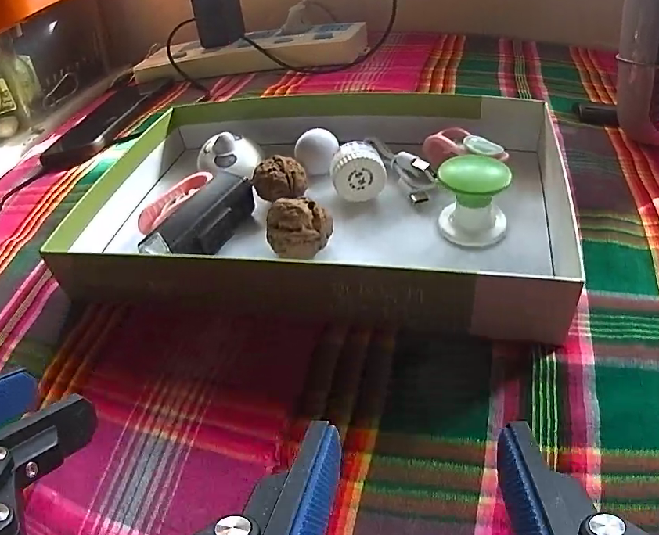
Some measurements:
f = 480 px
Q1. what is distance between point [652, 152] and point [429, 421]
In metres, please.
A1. 0.250 metres

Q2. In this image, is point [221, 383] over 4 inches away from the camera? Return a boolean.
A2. True

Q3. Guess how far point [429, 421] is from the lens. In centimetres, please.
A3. 15.3 centimetres

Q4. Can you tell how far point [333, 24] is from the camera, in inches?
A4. 18.5 inches

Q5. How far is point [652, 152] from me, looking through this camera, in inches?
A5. 10.4 inches

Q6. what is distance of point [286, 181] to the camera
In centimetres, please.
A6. 24.0 centimetres

